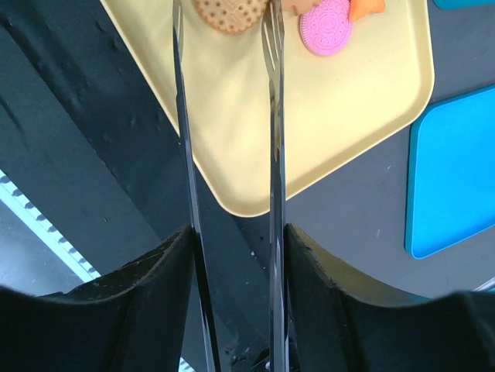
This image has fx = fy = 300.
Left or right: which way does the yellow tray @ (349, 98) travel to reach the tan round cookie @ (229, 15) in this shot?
left
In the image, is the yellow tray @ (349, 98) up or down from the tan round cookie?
down
